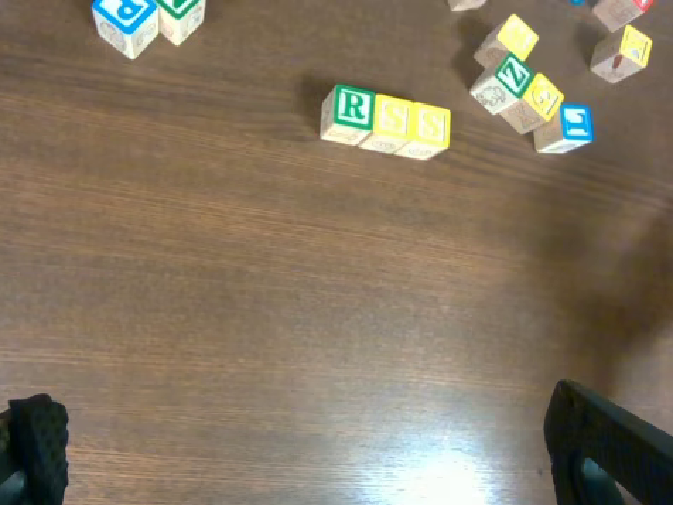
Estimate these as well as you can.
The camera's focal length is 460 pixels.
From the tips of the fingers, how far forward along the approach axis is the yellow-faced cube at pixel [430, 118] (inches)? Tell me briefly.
Estimated 10.9in.
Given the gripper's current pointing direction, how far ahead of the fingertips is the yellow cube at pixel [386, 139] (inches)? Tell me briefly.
10.6in or so.
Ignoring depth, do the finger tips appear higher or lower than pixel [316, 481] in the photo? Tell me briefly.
In the photo, the finger tips appear higher than pixel [316, 481].
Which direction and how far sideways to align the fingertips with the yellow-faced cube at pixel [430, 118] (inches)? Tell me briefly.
From here, 4.0in right.
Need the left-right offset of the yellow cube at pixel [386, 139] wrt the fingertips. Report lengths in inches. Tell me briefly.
Something like 2.7in right.
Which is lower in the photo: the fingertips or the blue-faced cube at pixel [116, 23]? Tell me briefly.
The fingertips are lower in the photo.
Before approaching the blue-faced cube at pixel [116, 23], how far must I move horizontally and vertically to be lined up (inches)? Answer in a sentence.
Move 4.3in left and 3.0in up.
